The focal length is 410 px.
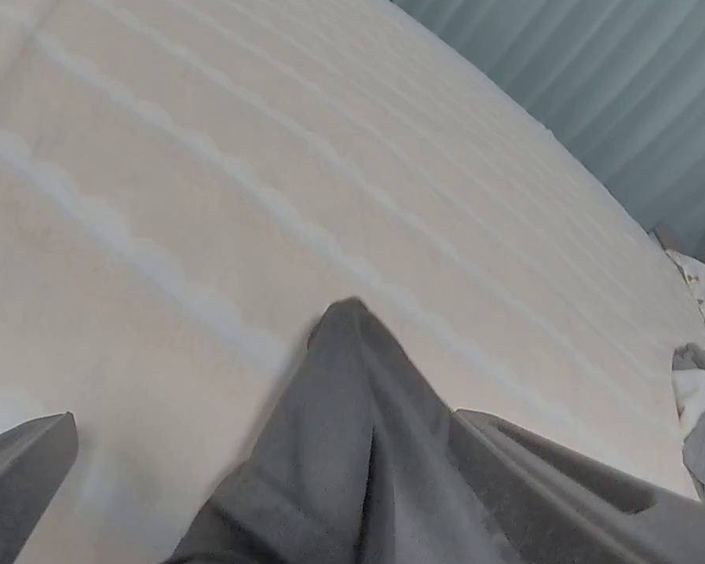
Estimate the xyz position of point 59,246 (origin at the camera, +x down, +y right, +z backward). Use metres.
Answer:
(-0.011, -0.106, -0.123)

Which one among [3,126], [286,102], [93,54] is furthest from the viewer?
[286,102]

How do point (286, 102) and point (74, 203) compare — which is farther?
point (286, 102)

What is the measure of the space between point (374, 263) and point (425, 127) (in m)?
0.25

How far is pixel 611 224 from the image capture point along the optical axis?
2.603 feet

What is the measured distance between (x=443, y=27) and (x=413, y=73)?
870 mm

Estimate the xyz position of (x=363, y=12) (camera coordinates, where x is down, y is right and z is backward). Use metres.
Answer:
(-0.471, 0.038, -0.634)

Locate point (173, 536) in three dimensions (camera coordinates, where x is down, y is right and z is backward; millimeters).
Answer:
(78, -49, -105)

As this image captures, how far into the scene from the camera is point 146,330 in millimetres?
132

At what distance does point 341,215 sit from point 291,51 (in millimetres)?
210

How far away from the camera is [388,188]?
291mm

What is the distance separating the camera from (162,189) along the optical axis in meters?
0.17

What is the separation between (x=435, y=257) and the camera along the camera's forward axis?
276 millimetres

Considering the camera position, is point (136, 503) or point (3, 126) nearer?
point (136, 503)

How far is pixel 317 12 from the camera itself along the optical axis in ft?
1.57

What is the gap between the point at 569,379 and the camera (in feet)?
1.00

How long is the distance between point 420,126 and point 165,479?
392 mm

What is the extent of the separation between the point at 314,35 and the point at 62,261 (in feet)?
1.31

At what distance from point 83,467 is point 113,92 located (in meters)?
0.18

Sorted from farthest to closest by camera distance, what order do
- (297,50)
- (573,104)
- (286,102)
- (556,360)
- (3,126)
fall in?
1. (573,104)
2. (297,50)
3. (556,360)
4. (286,102)
5. (3,126)

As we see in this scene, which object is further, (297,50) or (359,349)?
(297,50)

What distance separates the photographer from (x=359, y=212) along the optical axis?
25.1cm

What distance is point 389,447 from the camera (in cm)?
14.3
